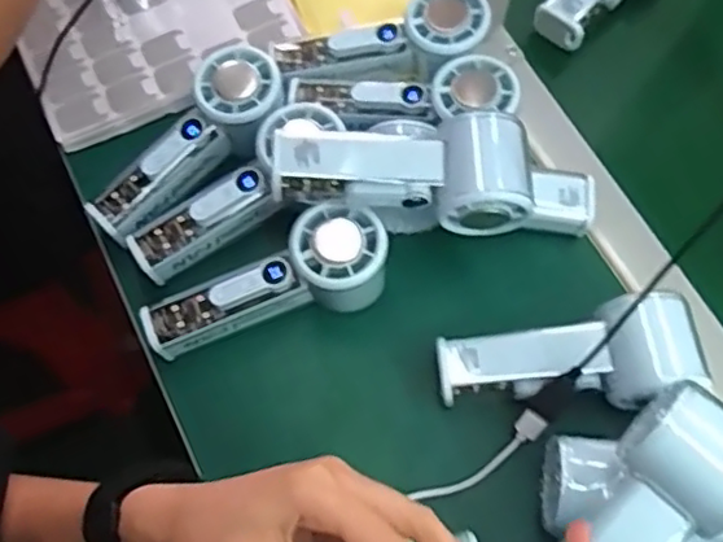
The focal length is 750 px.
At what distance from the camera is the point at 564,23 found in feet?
1.842

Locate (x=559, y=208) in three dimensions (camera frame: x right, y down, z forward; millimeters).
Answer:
(128, -41, 486)

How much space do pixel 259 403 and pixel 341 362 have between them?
0.195 ft

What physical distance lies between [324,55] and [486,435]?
0.912ft

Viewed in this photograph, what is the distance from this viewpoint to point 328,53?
0.519 m

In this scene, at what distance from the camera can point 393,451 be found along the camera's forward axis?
46.3 centimetres

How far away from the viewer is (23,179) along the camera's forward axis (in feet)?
2.291

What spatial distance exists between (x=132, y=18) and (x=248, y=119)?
0.164 m

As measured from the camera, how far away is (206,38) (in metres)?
0.565

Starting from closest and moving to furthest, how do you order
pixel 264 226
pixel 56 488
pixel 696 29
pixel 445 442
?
pixel 56 488, pixel 445 442, pixel 264 226, pixel 696 29

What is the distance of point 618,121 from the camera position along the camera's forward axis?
0.925m

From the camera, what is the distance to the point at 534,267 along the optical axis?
1.703 feet

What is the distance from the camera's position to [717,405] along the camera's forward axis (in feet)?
1.175

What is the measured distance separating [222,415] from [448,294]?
0.570 ft

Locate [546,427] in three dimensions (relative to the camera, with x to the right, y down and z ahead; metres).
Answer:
(0.108, 0.091, 0.437)

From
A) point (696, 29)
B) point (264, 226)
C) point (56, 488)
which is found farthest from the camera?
point (696, 29)

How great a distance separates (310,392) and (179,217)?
13.9cm

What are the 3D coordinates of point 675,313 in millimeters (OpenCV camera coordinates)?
(185, 25, 440)

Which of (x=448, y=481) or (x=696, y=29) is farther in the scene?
(x=696, y=29)

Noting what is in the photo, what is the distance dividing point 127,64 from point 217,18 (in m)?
0.076

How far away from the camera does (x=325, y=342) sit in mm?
498

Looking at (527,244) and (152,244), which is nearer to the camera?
(152,244)

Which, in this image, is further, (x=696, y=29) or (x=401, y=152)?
(x=696, y=29)
